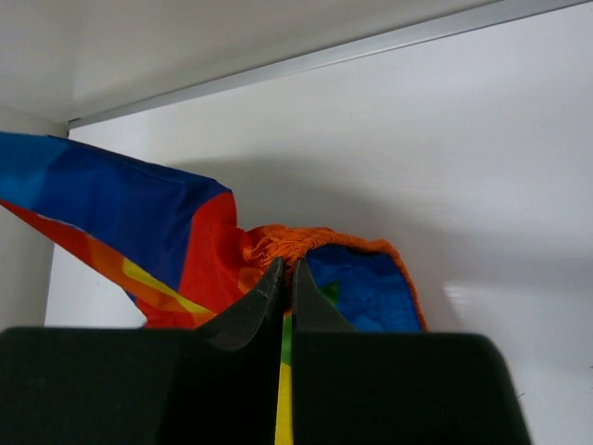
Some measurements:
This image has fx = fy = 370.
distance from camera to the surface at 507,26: 32.3 cm.
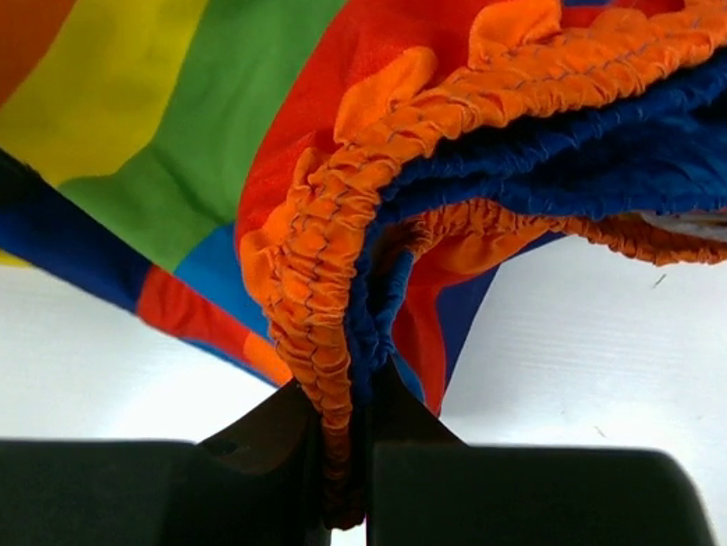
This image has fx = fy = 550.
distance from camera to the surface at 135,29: 28.2 cm.
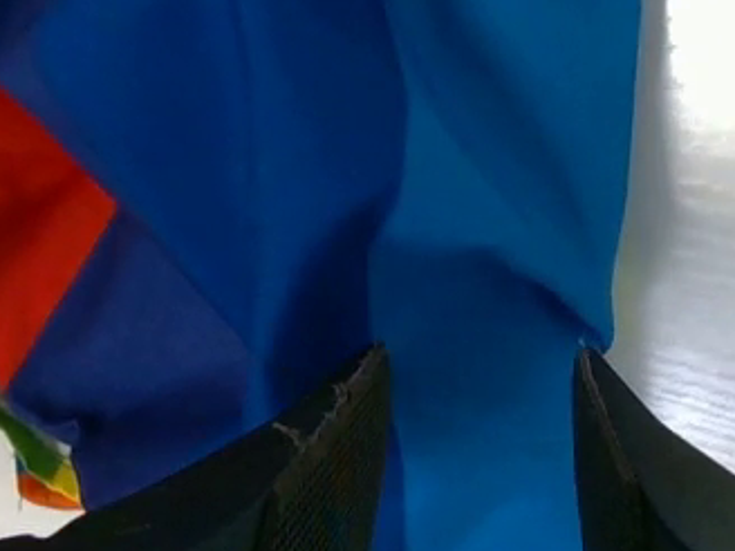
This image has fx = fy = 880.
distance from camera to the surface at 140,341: 21.4 cm.
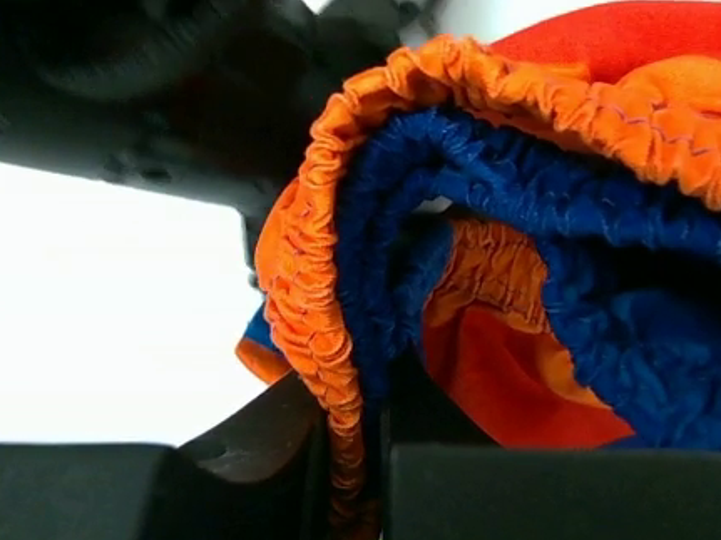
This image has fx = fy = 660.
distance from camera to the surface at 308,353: 9.8 cm.
